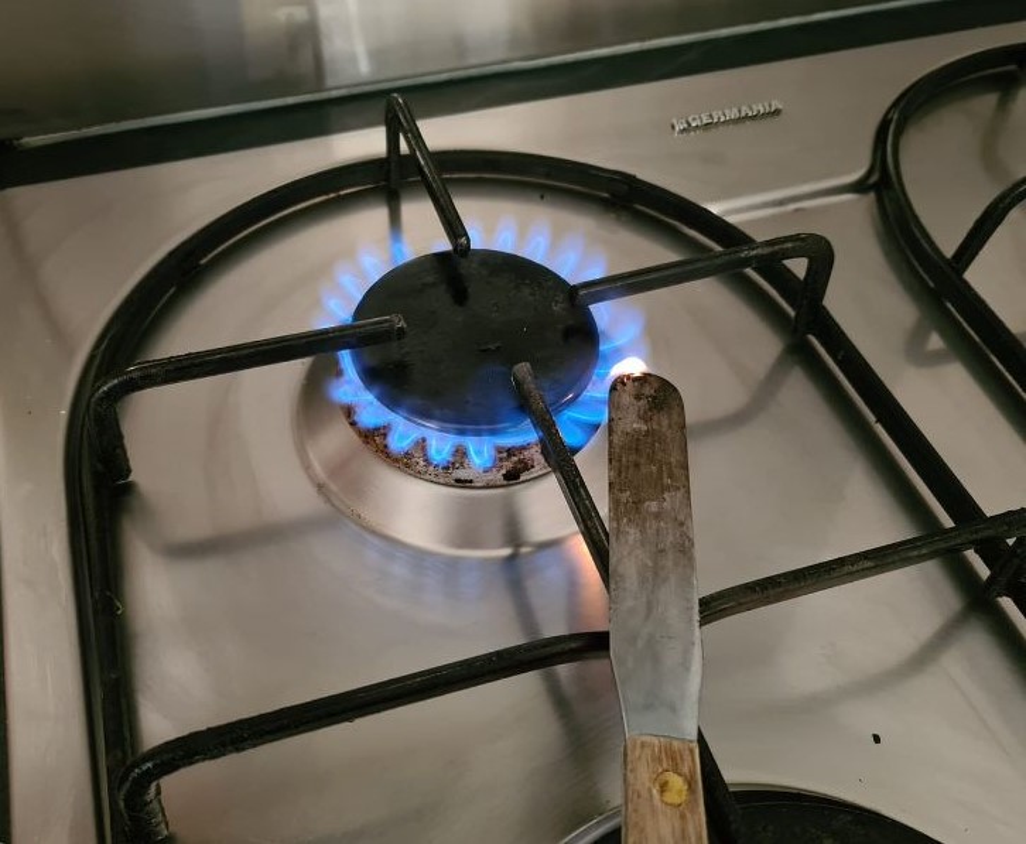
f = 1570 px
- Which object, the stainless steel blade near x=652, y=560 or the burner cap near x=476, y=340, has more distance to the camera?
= burner cap
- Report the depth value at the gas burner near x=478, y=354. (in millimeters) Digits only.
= 573
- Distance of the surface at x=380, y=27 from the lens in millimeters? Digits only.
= 676
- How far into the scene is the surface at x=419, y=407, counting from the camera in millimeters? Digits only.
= 558
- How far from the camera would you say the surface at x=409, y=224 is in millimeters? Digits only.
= 648
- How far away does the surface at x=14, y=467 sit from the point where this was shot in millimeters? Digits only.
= 556
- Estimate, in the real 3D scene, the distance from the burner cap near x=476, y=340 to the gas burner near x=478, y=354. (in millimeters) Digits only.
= 7
